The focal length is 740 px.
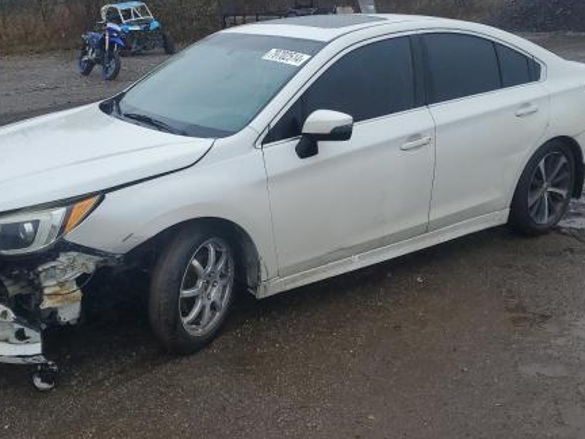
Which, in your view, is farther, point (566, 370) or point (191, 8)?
point (191, 8)

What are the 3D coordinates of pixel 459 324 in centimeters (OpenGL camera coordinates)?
(95, -59, -427)

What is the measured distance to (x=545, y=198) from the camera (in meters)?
5.46

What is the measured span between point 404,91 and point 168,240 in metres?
1.85

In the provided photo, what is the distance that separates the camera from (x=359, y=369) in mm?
3788

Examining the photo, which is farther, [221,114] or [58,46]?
[58,46]

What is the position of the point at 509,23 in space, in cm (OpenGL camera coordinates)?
(793, 717, -2736)

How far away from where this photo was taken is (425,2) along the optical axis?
3524cm

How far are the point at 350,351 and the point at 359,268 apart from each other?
3.12ft

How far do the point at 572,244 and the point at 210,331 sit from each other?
2944 mm

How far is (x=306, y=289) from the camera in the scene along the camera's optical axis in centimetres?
472

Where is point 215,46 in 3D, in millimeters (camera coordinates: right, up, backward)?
(-514, 1159, -4894)

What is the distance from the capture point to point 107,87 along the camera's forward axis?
48.5 feet

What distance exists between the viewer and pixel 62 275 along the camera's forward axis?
332 cm

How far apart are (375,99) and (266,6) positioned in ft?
89.7

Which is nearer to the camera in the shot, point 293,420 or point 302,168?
point 293,420

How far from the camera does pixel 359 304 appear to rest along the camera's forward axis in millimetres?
4516

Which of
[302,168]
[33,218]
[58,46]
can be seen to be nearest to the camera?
[33,218]

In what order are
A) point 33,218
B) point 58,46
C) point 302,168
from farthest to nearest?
point 58,46
point 302,168
point 33,218

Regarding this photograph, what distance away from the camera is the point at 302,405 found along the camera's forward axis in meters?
3.45

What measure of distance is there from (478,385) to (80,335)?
83.1 inches

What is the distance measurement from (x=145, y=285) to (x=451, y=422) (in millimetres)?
1606

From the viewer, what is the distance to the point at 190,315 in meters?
3.80
